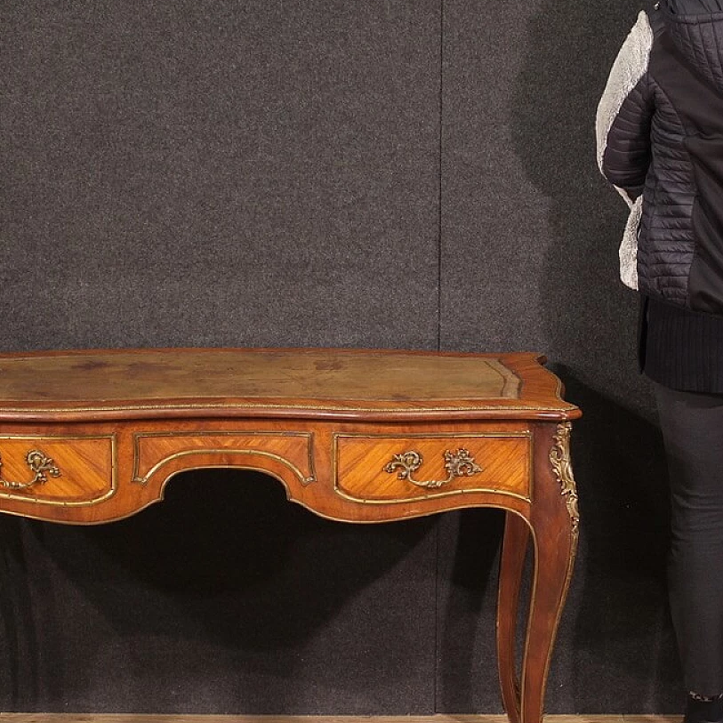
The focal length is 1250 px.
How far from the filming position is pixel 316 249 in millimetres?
2608

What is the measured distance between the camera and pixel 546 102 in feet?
8.41

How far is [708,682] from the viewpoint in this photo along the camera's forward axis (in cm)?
242

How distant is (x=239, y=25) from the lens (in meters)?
2.54

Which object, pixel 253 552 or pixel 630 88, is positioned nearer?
pixel 630 88

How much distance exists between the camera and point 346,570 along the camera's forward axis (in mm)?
2700

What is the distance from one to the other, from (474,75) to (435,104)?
101 millimetres

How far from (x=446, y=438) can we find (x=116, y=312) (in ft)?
2.87

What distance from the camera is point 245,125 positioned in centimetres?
257

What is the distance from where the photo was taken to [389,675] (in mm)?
2724

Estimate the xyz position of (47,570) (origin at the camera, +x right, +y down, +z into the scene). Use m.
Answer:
(-0.67, 0.45, 2.69)

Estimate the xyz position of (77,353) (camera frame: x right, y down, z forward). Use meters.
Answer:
(-0.57, -0.02, 2.51)

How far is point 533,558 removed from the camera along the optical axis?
269 cm

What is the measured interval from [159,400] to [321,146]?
750 millimetres

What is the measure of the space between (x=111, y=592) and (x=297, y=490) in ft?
2.54

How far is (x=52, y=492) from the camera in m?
2.11

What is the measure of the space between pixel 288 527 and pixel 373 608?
256 millimetres

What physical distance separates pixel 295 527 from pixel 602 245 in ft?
2.91

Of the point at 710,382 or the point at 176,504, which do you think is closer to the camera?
the point at 710,382

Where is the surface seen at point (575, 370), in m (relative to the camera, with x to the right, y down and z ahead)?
(0.46, 0.02, 2.66)
